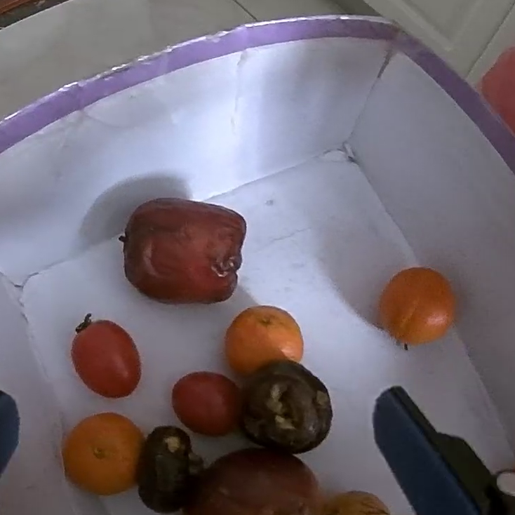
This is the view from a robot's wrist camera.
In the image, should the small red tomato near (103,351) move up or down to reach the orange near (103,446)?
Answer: down
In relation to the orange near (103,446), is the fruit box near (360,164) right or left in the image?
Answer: right
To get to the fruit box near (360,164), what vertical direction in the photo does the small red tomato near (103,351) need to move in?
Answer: up
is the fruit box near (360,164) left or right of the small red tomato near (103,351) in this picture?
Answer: right
